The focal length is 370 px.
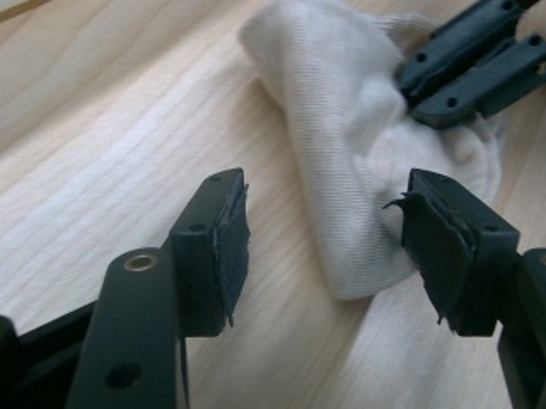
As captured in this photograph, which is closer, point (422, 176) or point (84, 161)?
point (422, 176)

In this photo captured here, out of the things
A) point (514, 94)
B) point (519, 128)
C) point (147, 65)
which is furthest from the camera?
point (519, 128)

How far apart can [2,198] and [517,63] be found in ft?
0.486

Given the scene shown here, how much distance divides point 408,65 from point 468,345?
3.54 inches

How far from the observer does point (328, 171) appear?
8.9cm

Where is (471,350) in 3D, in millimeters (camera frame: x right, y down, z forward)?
(60, 44, 107)

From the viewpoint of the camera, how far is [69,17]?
0.436ft

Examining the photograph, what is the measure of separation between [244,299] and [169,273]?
4.0 centimetres

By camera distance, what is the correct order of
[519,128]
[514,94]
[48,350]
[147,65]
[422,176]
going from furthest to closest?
[519,128], [147,65], [514,94], [422,176], [48,350]

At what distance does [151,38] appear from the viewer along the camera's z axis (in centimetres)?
13.7

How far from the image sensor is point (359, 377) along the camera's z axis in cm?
9.8

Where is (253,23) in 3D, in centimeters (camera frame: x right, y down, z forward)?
(-0.5, -4.8, 9.8)

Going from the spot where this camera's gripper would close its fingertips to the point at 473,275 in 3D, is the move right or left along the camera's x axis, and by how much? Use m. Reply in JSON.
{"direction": "right", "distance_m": 0.019}

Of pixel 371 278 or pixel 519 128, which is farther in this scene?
pixel 519 128

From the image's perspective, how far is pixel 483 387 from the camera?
10.3 centimetres

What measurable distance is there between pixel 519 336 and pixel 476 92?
7.8cm

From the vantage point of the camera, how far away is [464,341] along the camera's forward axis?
0.108m

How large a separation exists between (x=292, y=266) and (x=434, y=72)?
7.7cm

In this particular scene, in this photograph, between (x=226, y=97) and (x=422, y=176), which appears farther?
(x=226, y=97)

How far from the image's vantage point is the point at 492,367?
0.106 metres

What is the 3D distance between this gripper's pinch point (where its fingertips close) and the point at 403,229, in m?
0.024

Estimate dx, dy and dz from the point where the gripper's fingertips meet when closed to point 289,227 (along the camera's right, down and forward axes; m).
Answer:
(-0.013, 0.005, 0.003)

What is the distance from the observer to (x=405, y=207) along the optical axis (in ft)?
0.298

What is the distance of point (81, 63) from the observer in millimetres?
125

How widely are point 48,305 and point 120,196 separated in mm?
33

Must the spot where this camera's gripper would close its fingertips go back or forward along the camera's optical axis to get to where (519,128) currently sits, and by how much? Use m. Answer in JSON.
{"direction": "forward", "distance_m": 0.046}

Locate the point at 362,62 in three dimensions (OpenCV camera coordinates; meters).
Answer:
(0.024, -0.039, 0.099)
